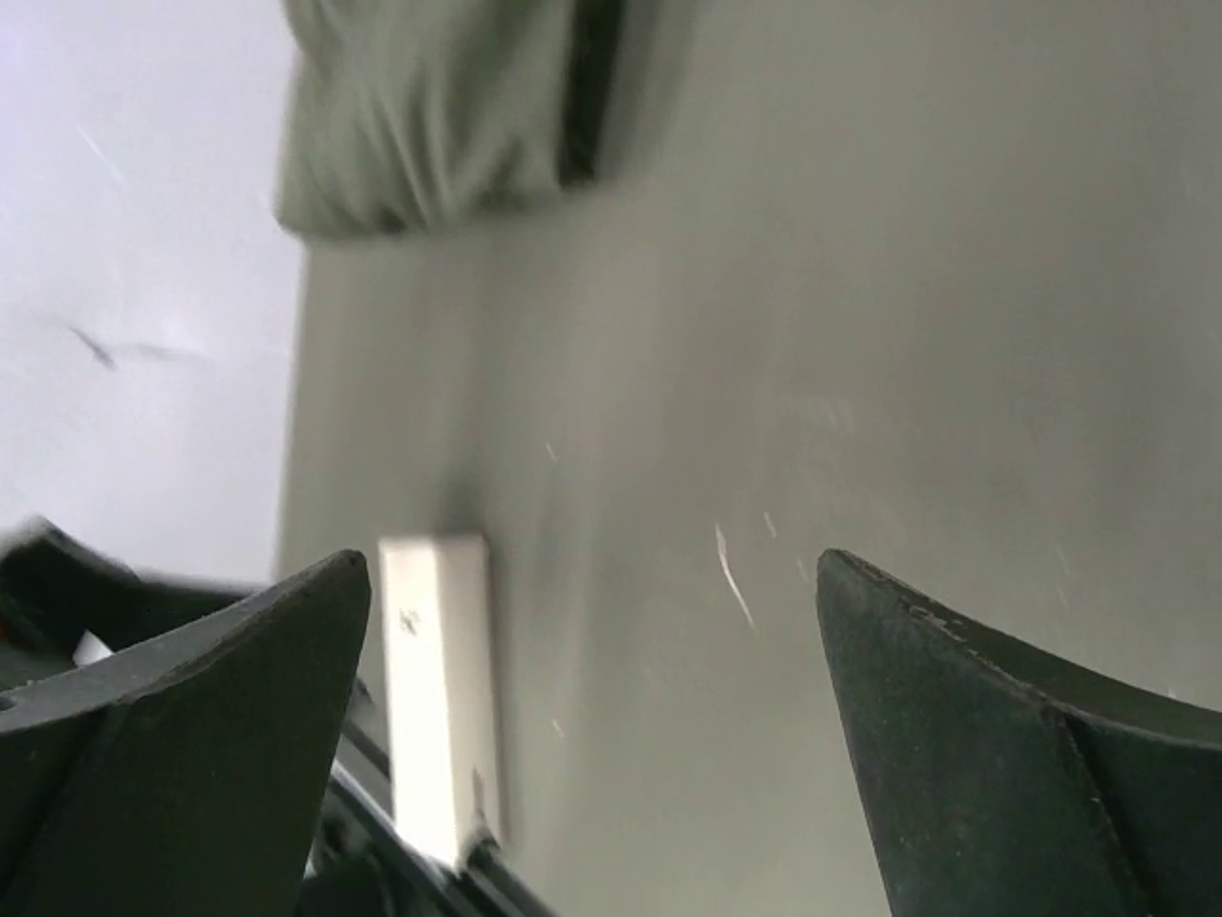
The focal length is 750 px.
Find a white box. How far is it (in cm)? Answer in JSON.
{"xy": [434, 577], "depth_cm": 38.9}
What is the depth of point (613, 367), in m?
0.348
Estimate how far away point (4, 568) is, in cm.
27.0
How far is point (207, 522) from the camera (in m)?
0.652
